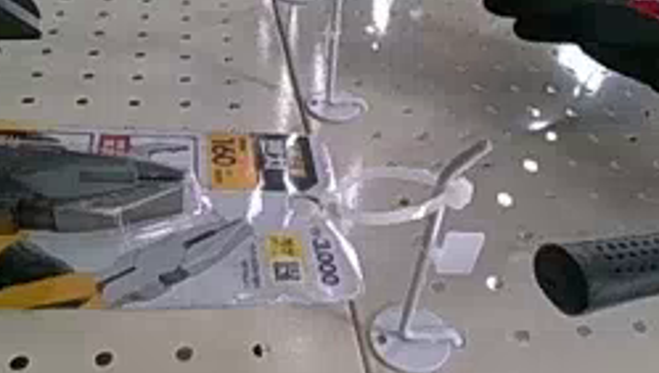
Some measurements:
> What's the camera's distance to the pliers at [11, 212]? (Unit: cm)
I'd say 13.7 cm.
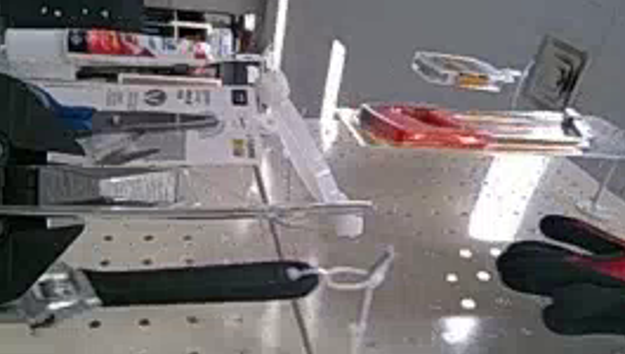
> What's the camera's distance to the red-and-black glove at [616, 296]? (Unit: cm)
I'd say 26.1 cm.
